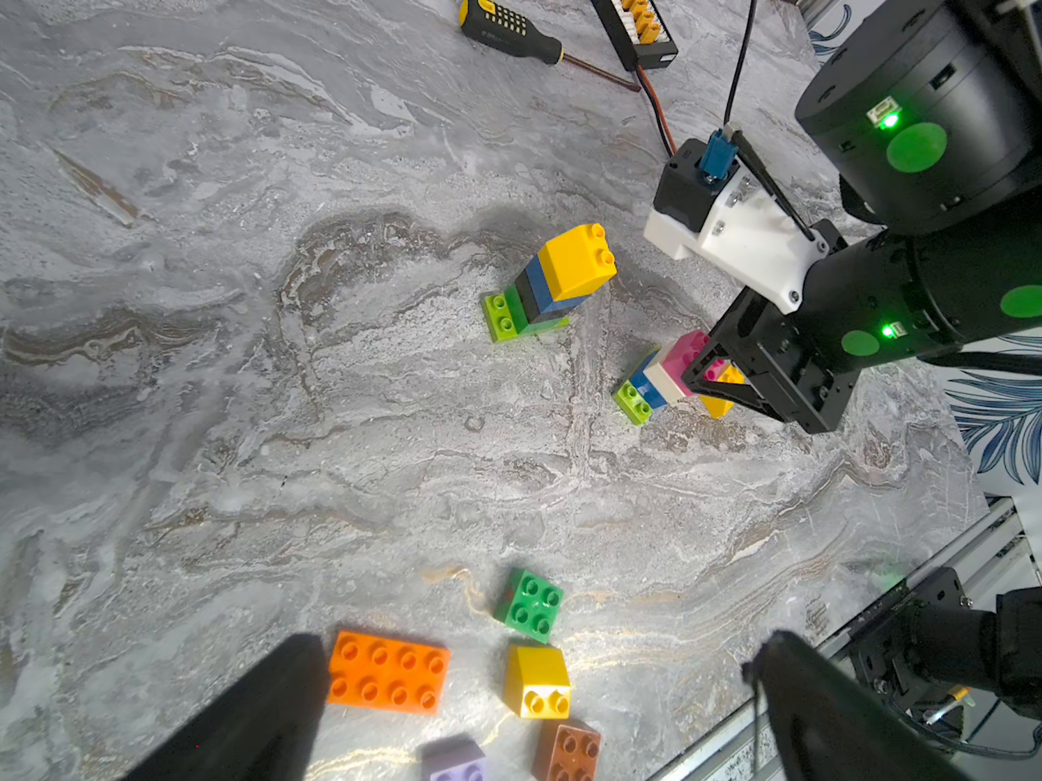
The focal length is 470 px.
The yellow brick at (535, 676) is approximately 0.038 m in width.
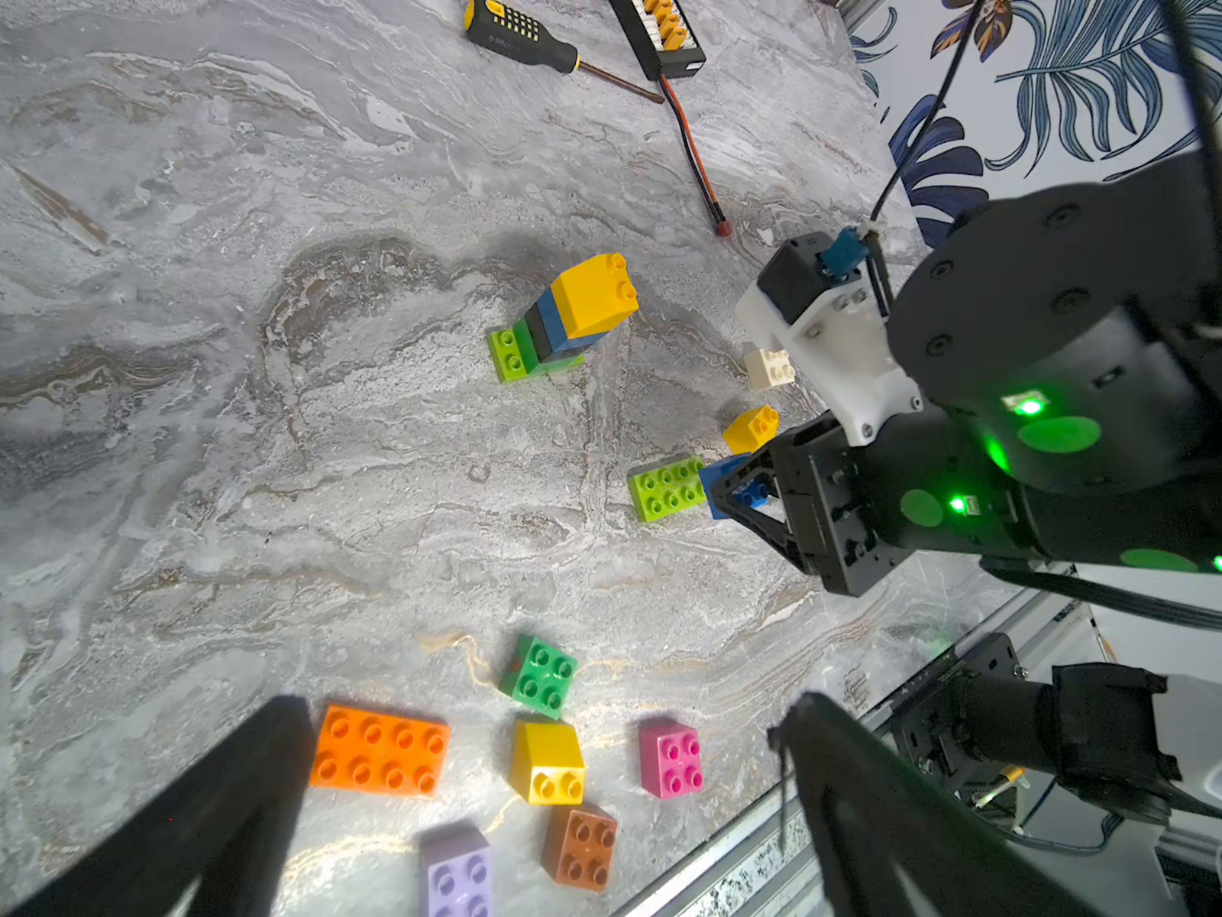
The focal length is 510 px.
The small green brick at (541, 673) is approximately 0.036 m in width.
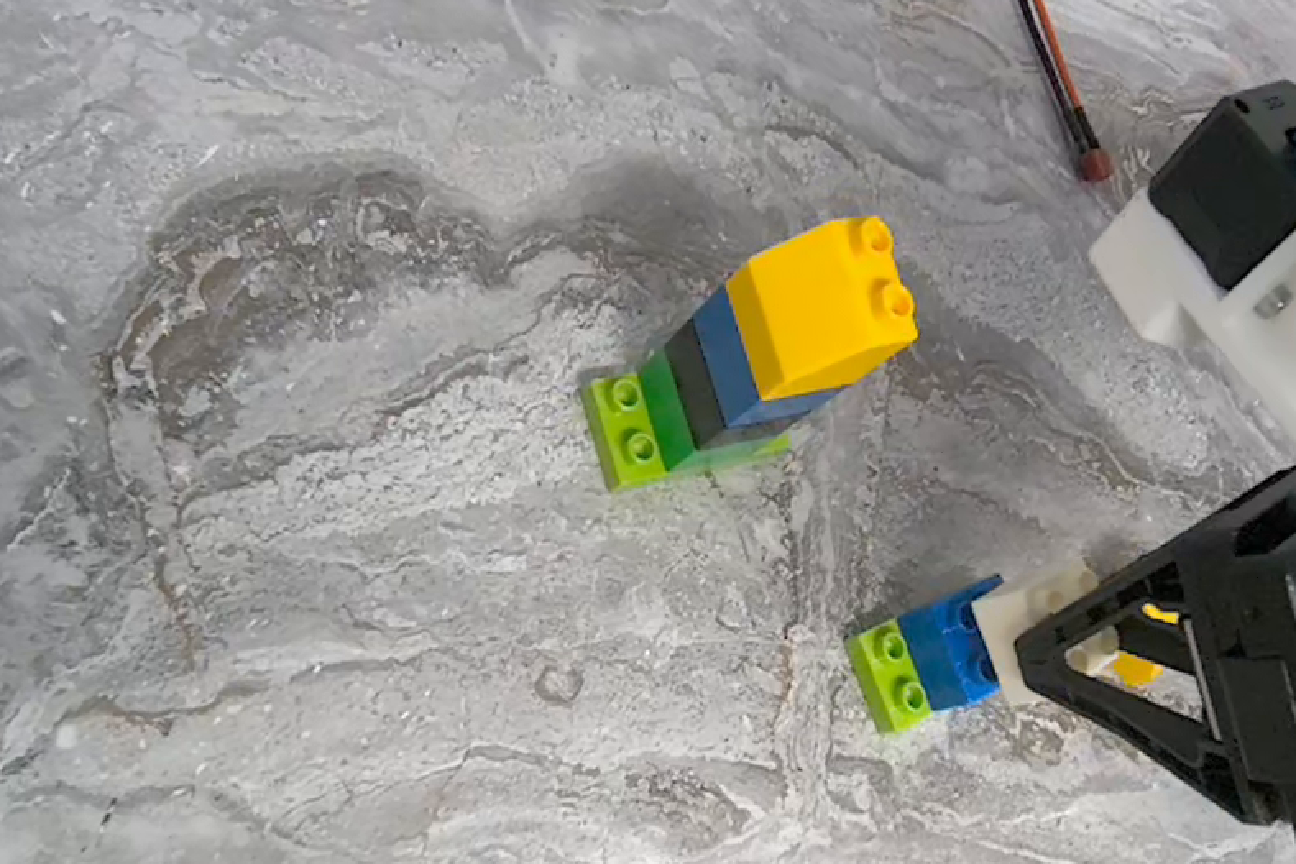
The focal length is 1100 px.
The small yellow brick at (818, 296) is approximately 0.041 m in width.
